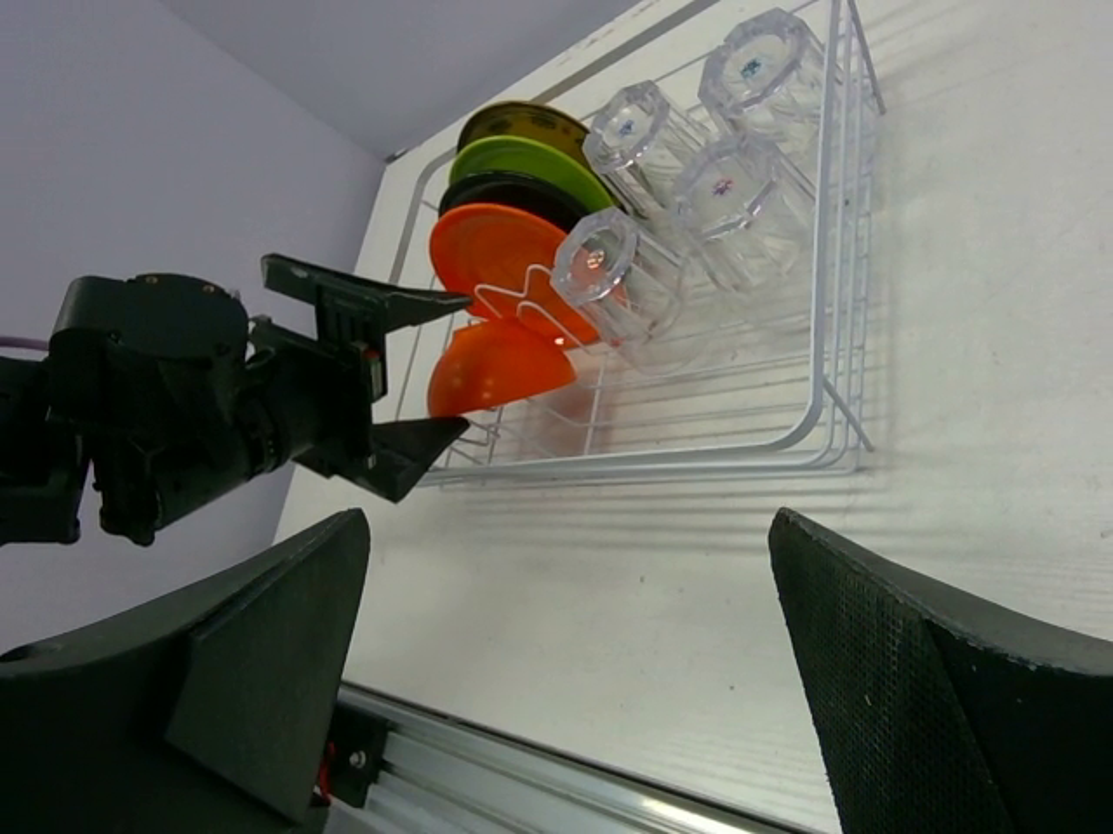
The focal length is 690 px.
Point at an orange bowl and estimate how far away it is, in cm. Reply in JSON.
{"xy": [496, 364], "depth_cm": 46.0}
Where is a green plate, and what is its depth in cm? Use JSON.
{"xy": [531, 157], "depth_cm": 48.1}
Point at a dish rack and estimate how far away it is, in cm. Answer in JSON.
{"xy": [767, 407], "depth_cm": 42.4}
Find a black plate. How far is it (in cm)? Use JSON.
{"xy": [512, 190], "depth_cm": 47.9}
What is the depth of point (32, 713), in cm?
5.8
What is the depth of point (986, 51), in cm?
40.4
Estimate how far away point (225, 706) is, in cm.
9.0
